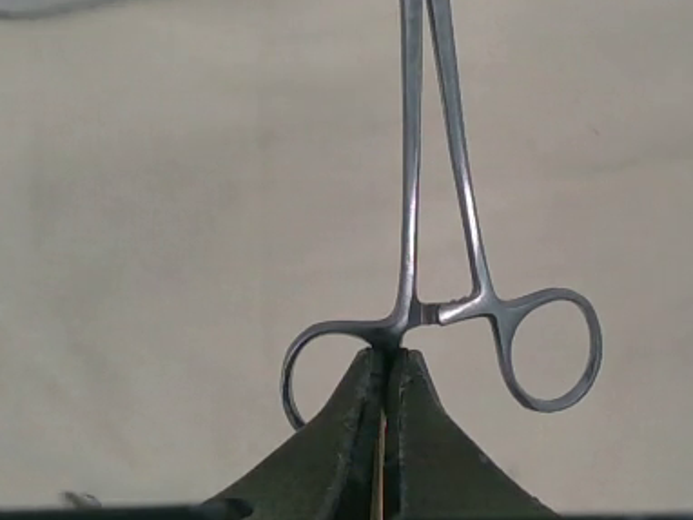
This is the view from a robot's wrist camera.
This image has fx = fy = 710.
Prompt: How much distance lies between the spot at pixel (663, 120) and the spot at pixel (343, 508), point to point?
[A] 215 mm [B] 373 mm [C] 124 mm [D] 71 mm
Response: [A]

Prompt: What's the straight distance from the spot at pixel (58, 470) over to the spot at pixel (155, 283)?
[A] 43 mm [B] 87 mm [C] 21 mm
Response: [B]

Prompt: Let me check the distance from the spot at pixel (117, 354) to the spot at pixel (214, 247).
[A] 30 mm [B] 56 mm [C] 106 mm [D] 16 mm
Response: [B]

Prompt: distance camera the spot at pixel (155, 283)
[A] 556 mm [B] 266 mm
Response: [B]

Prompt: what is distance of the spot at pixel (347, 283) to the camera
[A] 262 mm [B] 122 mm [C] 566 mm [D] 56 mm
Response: [A]

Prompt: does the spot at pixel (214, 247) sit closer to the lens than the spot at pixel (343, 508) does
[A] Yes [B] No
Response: [B]

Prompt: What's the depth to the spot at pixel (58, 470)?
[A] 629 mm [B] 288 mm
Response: [B]

